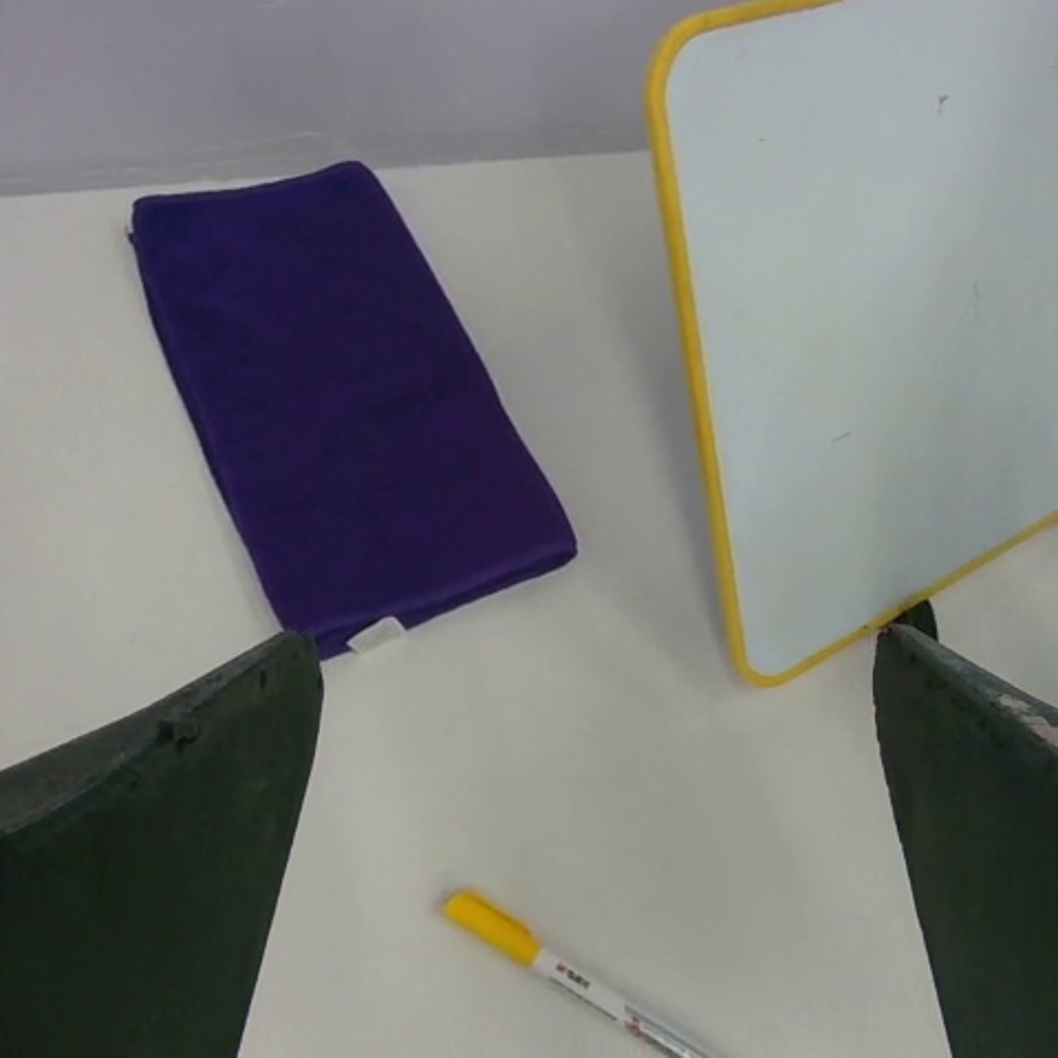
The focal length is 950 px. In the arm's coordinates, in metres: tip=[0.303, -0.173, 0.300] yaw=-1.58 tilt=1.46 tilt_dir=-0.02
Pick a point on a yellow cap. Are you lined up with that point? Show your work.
Yellow cap: pixel (470, 913)
Spot straight below the gripper: (500, 959)
Gap right in the image: about -0.013 m
Gap up in the image: about 0.015 m
Image right, in the arm's axes = (cos(yaw), sin(yaw)) = (cos(-1.58), sin(-1.58)) = (-0.009, -1.000)
Image up, in the arm's axes = (-sin(yaw), cos(yaw)) = (1.000, -0.009)
Move = gap right * image right + gap up * image up = -0.013 * (-0.009, -1.000) + 0.015 * (1.000, -0.009) = (0.015, 0.013) m
Target = tip + move = (0.303, -0.173) + (0.015, 0.013) = (0.318, -0.160) m
Distance to move = sqrt(0.015^2 + 0.013^2) = 0.01985 m
Lined up (within 0.02 m)? 0.01985 < 0.02, so yes
